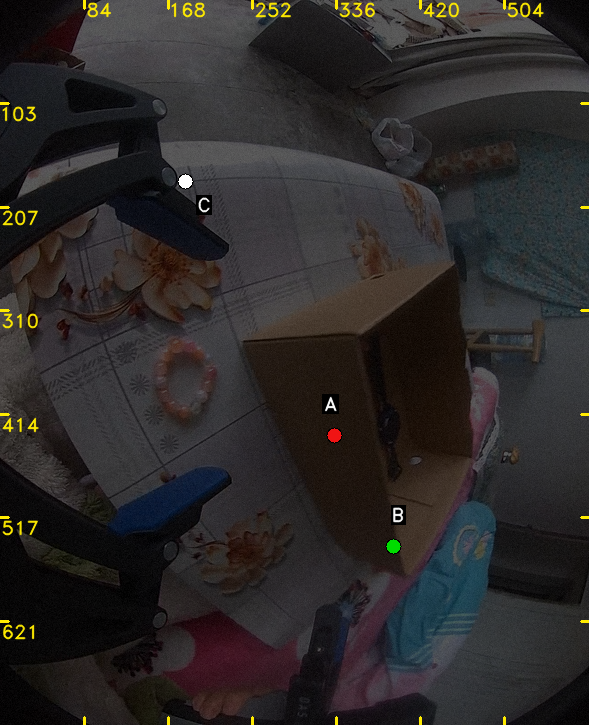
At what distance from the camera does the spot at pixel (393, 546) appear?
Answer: About 0.206 meters from the camera.
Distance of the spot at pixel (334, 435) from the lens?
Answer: Maybe 0.185 meters.
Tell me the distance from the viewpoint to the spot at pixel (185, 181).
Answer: Maybe 0.170 meters.
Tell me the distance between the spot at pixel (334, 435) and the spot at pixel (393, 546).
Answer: Approximately 0.134 meters.
